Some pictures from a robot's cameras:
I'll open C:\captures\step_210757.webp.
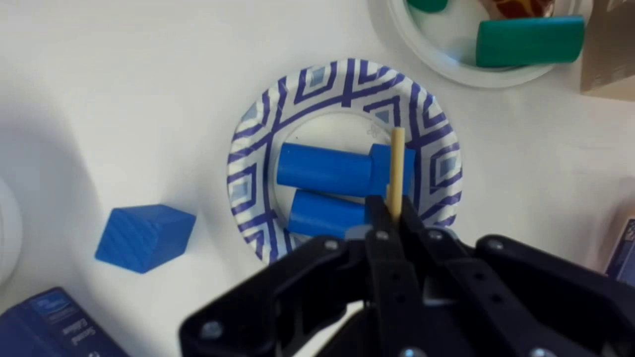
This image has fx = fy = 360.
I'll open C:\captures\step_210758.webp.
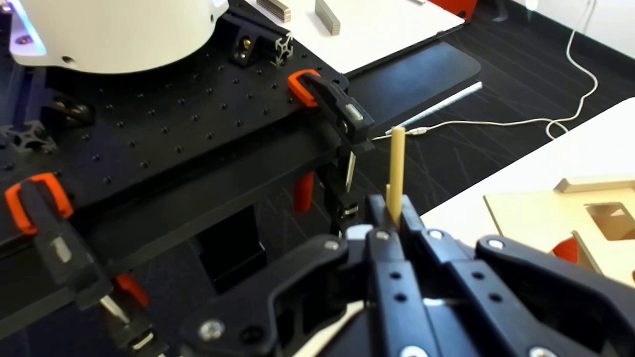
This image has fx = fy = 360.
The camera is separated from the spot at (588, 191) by 312 millimetres.
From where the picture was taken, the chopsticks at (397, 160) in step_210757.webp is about 154 millimetres away.
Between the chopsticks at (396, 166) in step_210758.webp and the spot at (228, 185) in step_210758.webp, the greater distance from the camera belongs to the spot at (228, 185) in step_210758.webp.
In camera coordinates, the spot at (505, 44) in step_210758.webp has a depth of 2280 millimetres.
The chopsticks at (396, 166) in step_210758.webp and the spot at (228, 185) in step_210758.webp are 159 millimetres apart.
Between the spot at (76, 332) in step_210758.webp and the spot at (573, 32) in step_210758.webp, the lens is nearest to the spot at (76, 332) in step_210758.webp.
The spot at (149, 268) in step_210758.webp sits 1202 millimetres from the camera.
